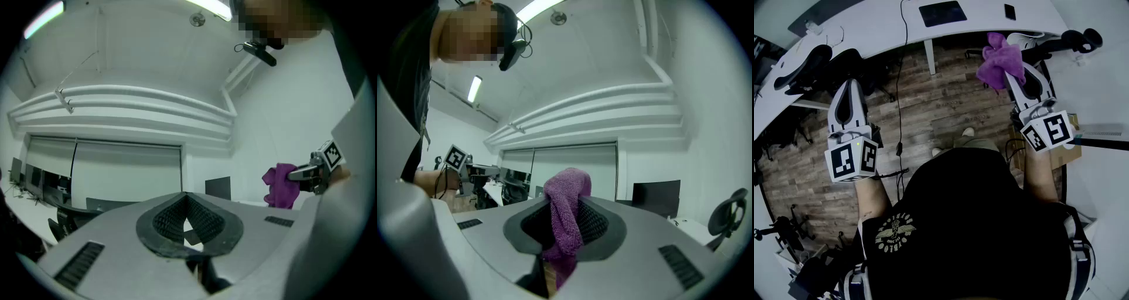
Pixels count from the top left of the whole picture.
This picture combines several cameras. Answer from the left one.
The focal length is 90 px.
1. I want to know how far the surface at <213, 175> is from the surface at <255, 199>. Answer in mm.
Taking depth into account, the surface at <213, 175> and the surface at <255, 199> are 876 mm apart.
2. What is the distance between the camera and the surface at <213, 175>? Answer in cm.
The surface at <213, 175> sits 141.1 cm from the camera.
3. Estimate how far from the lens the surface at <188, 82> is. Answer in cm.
In camera coordinates, the surface at <188, 82> has a depth of 180.5 cm.
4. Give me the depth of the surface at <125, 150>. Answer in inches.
The surface at <125, 150> appears at a camera distance of 44.7 in.
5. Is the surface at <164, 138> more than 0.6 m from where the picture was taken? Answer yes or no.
yes
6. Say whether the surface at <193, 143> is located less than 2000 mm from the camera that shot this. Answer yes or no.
yes
